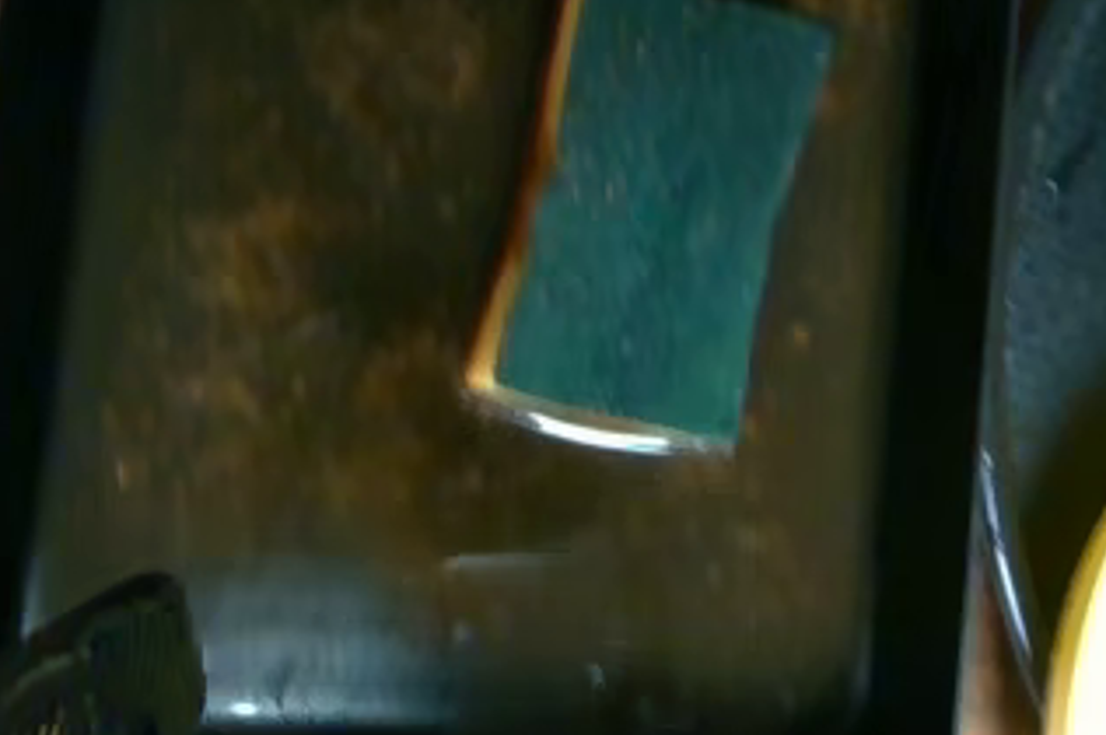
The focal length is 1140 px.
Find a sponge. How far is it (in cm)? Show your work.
Pixel: (687, 71)
Endpoints: (527, 182), (767, 244)
Size in pixels = √((767 - 527)² + (244 - 182)²) = 248 px
True size ≈ 4.8 cm
Depth = focal length · true size / size in pixels = 1140 · 4.8 / 248 = 22.1 cm
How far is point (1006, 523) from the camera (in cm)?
26.3
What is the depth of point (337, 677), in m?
0.228
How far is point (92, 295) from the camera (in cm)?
22.0
